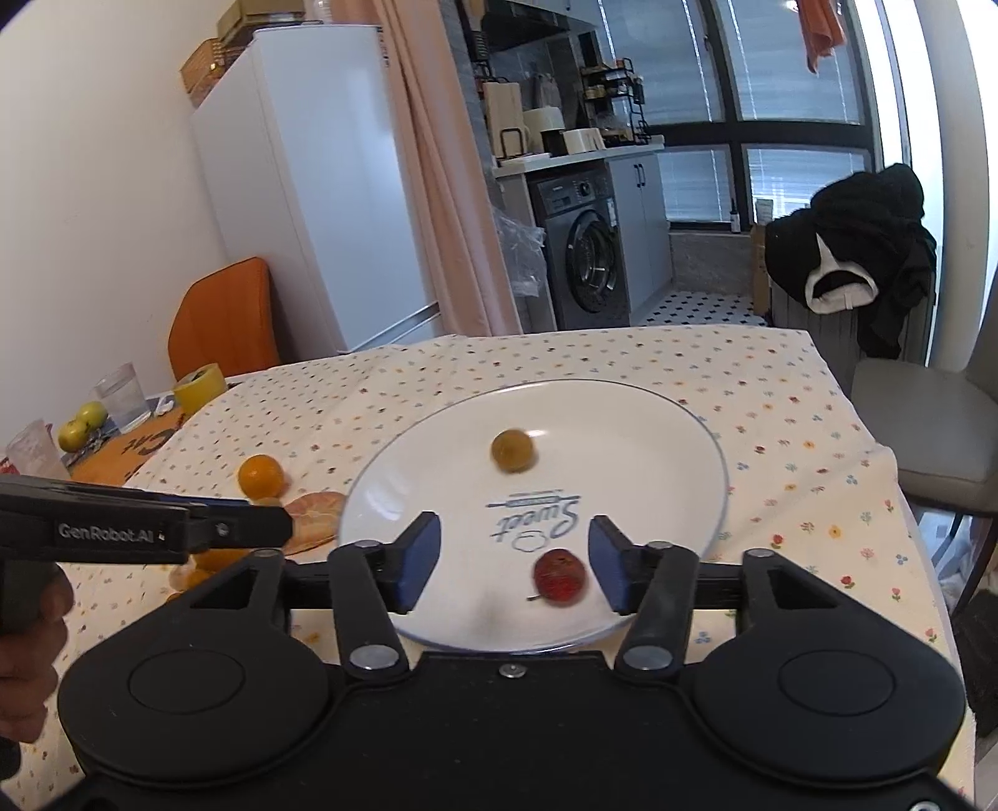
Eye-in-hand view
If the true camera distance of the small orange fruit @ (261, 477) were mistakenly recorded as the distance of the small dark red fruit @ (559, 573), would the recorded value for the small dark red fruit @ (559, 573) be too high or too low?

too high

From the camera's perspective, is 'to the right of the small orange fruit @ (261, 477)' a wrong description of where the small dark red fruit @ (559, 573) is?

no

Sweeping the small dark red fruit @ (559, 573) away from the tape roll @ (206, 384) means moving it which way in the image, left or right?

right

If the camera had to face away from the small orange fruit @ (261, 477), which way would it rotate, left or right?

right

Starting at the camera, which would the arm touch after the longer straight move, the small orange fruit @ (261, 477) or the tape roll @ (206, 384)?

the tape roll

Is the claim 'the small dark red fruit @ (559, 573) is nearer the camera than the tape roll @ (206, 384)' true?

yes

